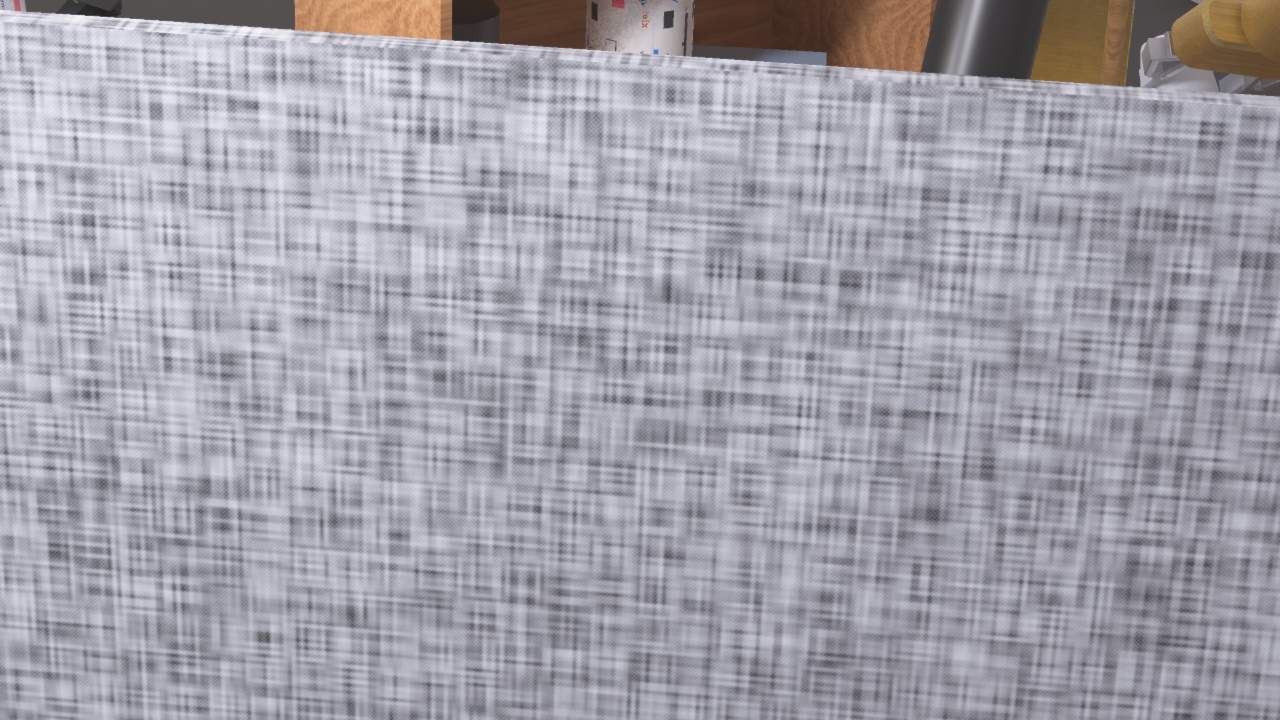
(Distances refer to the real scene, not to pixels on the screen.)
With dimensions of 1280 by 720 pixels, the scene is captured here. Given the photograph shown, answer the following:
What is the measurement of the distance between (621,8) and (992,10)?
333mm

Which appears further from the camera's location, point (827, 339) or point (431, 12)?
point (431, 12)

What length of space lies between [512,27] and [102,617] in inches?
29.16

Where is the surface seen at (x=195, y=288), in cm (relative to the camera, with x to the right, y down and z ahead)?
(-26.0, -4.2, 164.4)

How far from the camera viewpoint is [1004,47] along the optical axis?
1.984 metres

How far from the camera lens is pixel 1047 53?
4050mm

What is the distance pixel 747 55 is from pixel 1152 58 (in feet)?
1.112

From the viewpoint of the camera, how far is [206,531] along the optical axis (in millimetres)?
1712

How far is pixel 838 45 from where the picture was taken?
7.943 feet

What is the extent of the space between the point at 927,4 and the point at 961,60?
345 millimetres

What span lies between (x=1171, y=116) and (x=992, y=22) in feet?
1.490

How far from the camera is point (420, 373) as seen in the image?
5.422ft

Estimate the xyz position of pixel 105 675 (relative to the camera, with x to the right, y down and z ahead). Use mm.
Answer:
(-335, 198, 1763)

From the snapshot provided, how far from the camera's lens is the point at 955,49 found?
1.989 meters

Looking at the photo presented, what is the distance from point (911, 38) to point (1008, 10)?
14.50 inches

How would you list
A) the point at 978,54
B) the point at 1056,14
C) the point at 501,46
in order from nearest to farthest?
the point at 501,46
the point at 978,54
the point at 1056,14

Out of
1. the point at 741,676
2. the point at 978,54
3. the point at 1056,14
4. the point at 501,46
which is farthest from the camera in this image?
the point at 1056,14

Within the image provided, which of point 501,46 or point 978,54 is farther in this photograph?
point 978,54

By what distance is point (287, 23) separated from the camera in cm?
583.1

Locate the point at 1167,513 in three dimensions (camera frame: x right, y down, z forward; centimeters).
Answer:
(30.8, 9.0, 164.1)

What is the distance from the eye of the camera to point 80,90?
1.599m

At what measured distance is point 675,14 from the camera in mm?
2192
